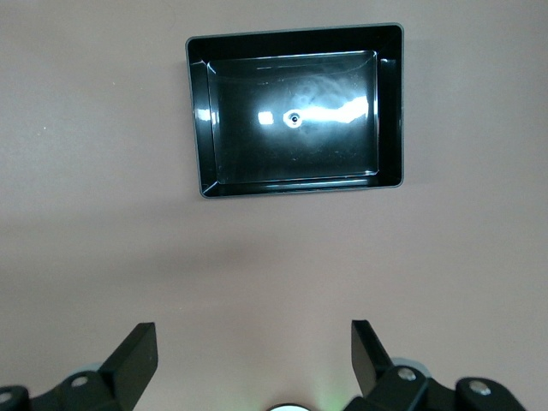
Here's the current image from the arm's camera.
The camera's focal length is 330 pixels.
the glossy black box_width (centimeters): 33.7
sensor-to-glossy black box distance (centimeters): 55.6
